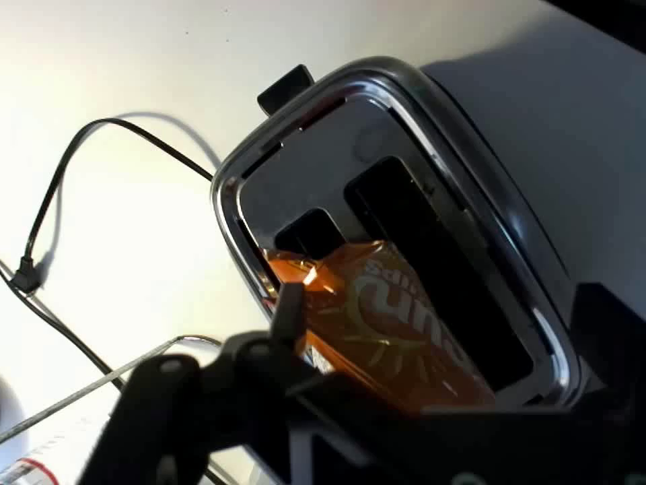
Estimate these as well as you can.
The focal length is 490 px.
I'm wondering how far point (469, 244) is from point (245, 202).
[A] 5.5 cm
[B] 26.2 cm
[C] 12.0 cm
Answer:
[C]
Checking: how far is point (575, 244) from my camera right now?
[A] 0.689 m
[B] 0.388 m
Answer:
[B]
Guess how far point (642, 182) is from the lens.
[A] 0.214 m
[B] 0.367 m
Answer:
[B]
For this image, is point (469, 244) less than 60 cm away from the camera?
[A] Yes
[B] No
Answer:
[A]
